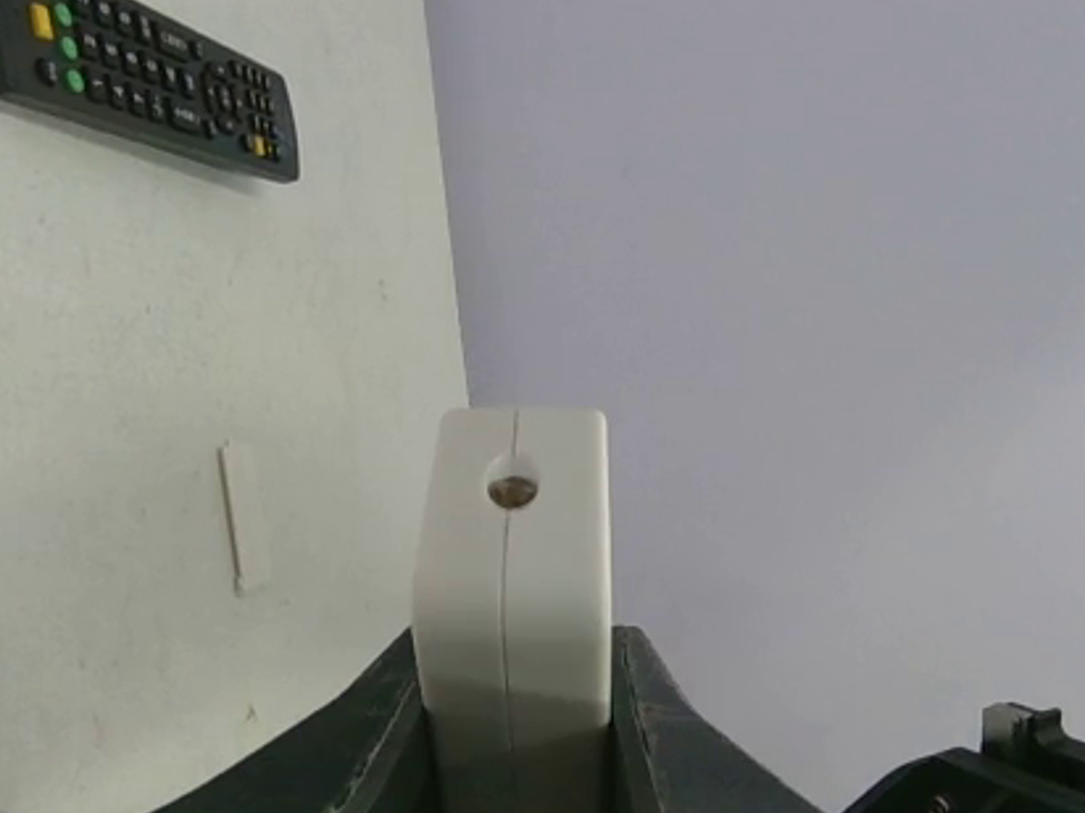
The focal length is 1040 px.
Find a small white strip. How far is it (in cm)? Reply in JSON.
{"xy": [246, 519], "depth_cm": 43.5}
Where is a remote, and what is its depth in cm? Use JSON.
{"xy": [130, 59], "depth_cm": 34.5}
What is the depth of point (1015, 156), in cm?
76.4
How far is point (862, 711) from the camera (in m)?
0.820
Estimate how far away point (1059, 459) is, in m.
0.778
